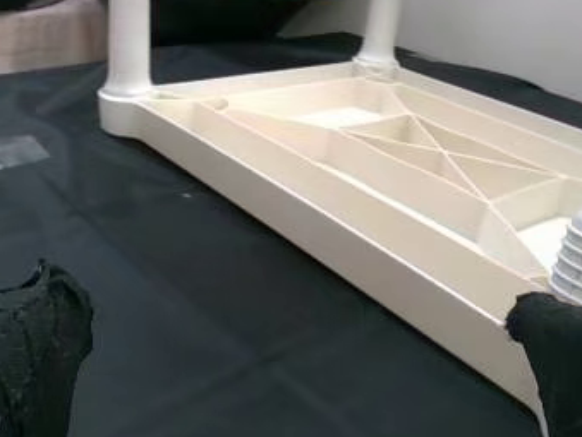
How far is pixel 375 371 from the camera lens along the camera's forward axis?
0.392m

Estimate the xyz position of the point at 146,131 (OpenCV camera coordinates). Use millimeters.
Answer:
(-132, -79, 637)

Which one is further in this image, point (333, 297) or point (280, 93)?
point (280, 93)

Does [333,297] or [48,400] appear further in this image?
[333,297]

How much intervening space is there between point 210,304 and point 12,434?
0.360m

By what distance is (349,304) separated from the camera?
44.6cm

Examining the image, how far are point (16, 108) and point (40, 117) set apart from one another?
40 mm

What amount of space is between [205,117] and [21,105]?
199 mm

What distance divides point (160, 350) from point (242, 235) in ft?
0.461

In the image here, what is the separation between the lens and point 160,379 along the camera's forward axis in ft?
1.193

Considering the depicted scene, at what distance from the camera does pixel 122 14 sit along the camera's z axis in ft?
2.086

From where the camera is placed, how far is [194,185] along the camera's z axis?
0.572 meters

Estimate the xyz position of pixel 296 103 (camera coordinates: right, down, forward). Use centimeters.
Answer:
(0.5, -11.4, 70.9)

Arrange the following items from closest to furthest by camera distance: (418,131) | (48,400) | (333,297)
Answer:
1. (48,400)
2. (333,297)
3. (418,131)

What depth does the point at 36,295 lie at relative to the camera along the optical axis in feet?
0.285

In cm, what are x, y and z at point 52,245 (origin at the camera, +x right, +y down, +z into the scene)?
(-16.0, 1.9, 46.4)

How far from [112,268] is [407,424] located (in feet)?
0.693

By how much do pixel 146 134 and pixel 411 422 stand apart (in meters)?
0.386

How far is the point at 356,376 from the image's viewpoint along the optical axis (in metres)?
0.386

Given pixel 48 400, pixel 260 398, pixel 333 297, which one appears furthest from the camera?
pixel 333 297

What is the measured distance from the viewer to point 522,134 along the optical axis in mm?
682

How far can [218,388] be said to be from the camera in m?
0.364

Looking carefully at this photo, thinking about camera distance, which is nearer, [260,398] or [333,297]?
[260,398]
